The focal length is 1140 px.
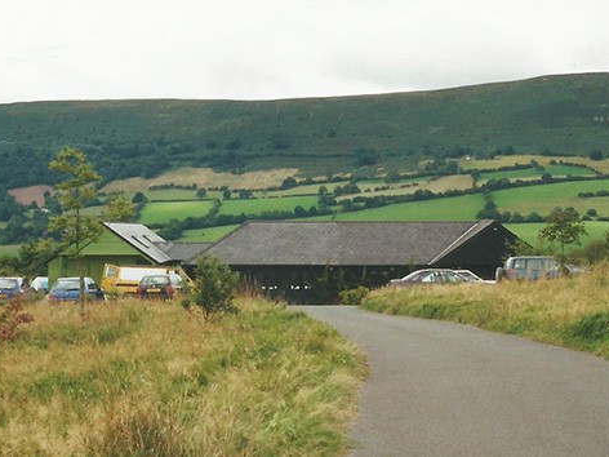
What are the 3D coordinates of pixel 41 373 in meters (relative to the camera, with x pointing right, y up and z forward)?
(-4.01, -2.22, 17.69)

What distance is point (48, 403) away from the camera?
1487 centimetres

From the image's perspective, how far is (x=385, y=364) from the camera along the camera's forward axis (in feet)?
64.0

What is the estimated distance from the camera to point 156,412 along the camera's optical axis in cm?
1048

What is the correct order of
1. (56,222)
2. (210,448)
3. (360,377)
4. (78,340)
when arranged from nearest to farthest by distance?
(210,448) → (360,377) → (78,340) → (56,222)

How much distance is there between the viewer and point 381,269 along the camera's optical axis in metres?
78.8

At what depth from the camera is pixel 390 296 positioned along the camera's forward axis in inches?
1712

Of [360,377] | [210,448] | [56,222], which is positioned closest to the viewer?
[210,448]

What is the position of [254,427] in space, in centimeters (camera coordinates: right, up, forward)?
(-47, -188, 1079)

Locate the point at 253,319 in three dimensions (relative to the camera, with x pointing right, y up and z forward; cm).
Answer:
(-119, -212, 2678)

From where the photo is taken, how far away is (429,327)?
96.5 ft

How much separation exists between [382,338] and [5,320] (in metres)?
8.20

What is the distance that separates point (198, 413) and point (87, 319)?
17.0m

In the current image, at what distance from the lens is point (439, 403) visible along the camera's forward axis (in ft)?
46.8

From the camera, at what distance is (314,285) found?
77.2 metres

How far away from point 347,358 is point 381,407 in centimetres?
453

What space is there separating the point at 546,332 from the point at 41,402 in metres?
12.0

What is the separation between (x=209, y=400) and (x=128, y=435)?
90.6 inches

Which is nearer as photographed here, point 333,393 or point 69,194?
point 333,393

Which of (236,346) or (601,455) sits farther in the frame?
(236,346)

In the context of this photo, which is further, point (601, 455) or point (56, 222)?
point (56, 222)

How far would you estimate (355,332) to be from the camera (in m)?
28.0

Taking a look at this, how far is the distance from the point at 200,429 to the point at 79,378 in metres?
7.11
